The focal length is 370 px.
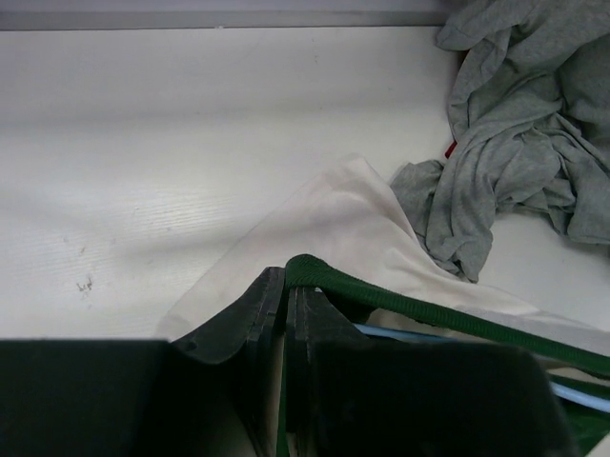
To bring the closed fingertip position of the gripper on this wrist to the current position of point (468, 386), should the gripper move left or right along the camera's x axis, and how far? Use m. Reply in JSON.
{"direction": "right", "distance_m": 0.020}

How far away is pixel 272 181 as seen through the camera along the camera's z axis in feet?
1.40

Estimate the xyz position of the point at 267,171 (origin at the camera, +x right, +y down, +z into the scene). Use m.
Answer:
(-0.039, -0.072, 0.428)

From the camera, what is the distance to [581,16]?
359mm

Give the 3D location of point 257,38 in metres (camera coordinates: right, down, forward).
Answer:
(-0.053, -0.243, 0.458)

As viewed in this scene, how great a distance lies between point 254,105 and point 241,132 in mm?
39

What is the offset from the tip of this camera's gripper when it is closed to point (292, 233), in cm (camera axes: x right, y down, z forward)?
(-0.4, -1.8, 27.0)

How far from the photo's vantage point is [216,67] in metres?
0.44

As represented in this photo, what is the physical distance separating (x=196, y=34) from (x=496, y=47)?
1.153ft

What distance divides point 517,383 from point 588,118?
54.6 centimetres

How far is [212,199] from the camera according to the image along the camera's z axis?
41.0 cm

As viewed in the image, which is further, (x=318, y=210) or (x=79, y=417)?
(x=318, y=210)

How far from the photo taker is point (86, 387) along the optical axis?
1.23 inches

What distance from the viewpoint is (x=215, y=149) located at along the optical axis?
42.1 centimetres

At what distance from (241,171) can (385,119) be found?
196 millimetres

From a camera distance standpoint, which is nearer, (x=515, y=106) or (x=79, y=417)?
(x=79, y=417)

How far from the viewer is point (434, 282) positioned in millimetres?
443

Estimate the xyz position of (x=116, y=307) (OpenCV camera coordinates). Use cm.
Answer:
(-18.5, 7.4, 37.1)

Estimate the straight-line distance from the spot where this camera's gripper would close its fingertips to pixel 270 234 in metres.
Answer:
0.27

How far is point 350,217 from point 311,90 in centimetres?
16.5

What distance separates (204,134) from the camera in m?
0.42

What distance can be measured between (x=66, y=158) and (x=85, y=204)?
0.05 meters

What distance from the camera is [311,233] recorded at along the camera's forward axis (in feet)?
1.39

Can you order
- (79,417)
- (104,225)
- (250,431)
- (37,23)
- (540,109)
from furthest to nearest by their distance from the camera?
(540,109) > (37,23) > (104,225) > (250,431) > (79,417)

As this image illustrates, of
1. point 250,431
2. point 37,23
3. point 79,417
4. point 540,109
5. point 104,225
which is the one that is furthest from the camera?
point 540,109

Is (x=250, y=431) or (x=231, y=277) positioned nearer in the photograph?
(x=250, y=431)

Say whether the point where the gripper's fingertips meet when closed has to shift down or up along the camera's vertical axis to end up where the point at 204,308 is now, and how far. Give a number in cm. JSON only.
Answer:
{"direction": "down", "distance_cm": 6.1}
